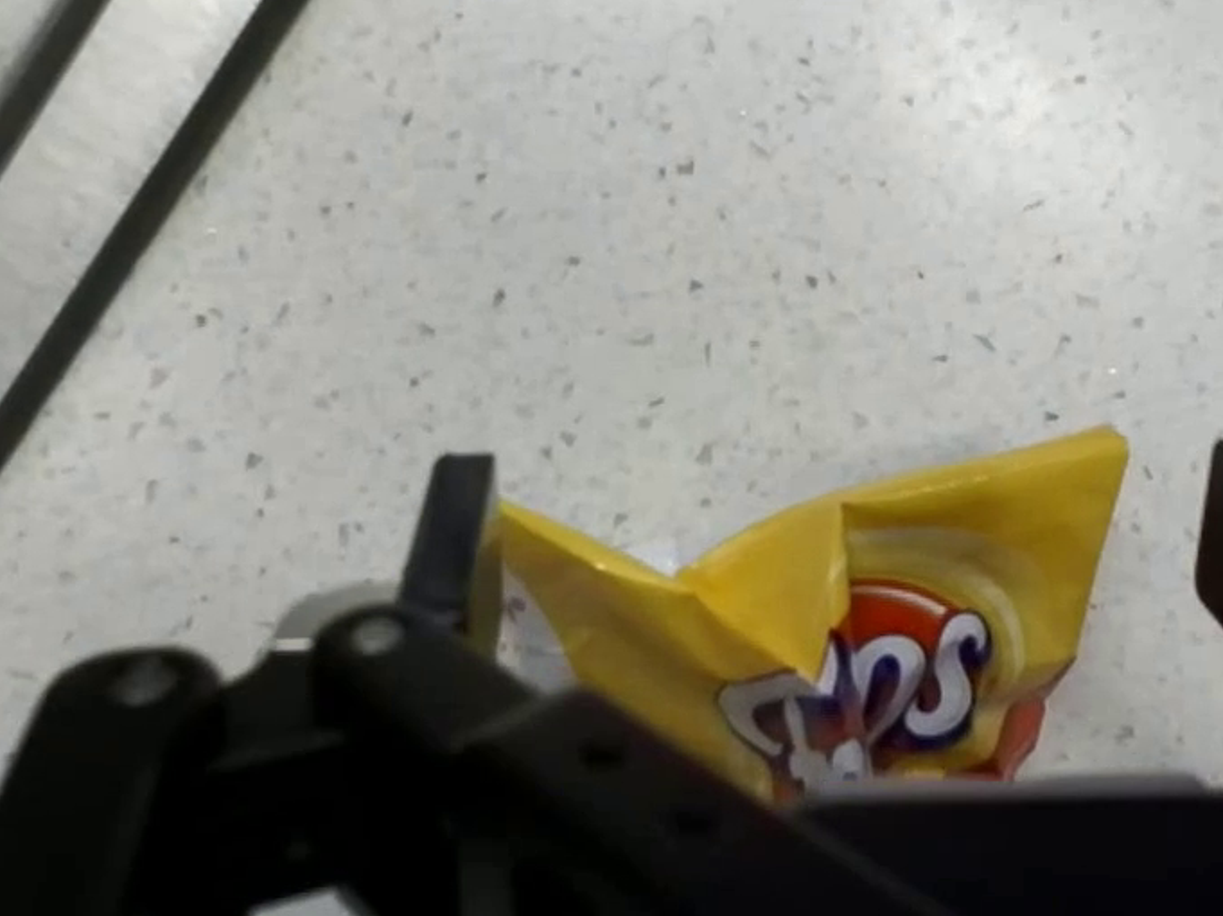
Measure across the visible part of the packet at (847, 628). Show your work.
Physical size ≈ 8.4 cm
Endpoints: (566, 663), (1088, 599)
Size in the image = √((1088 − 566)² + (663 − 599)²) = 526 px
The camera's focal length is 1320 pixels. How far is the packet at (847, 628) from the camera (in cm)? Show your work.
Distance = focal length × physical size ÷ size in the image = 1320 × 8.4 ÷ 526 = 21.1 cm
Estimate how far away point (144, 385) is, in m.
0.244
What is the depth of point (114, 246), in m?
0.240
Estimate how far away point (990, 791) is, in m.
0.098
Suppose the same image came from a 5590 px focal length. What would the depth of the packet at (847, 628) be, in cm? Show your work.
Distance = focal length × physical size ÷ size in the image = 5590 × 8.4 ÷ 526 = 89.3 cm
